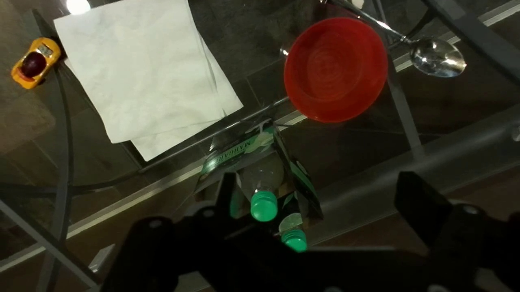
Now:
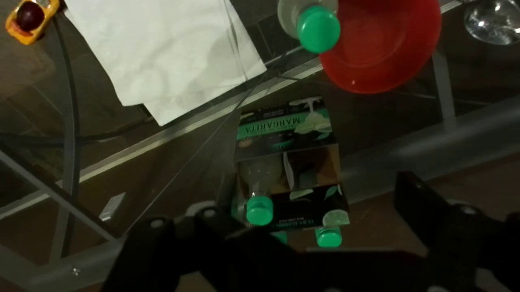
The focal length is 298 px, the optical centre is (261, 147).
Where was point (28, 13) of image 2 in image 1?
[33, 61]
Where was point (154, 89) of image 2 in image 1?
[142, 126]
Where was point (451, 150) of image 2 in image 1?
[424, 178]
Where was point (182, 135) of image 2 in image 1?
[175, 184]
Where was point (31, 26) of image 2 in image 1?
[34, 73]
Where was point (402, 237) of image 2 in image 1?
hidden
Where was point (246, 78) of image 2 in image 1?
[225, 113]
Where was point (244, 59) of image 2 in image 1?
[222, 97]
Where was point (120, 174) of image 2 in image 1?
[112, 226]
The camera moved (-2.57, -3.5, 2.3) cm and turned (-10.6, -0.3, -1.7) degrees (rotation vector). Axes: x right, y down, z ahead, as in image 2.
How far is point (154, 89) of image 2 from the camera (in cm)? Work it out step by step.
Match in image 1: (142, 126)
Lens distortion: small
Without the rotation = (142, 126) rotated by (10.6, 0.3, 1.7) degrees = (142, 66)
Parallax in y = 66 - 89 = -23 px
Pixels from centre = 66 - 147 = -81 px
Depth = (focal length * move down - pixels from centre * move ahead) / parallax = (298 * (-3.5) - (-81) * 2.3) / (-23) = (-1043 - (-186.3)) / (-23) = -856.7 / (-23) = 37.2 cm
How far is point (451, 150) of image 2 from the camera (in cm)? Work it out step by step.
Match in image 1: (424, 178)
Lens distortion: small
Without the rotation = (424, 178) rotated by (10.6, 0.3, 1.7) degrees = (425, 128)
Parallax in x = 425 - 451 = -26 px
Pixels from centre = 425 - 261 = 164 px
Depth = (focal length * move right - pixels from centre * move ahead) / parallax = (298 * (-2.57) - 164 * 2.3) / (-26) = (-765.86 - 377.2) / (-26) = -1143.06 / (-26) = 44.0 cm
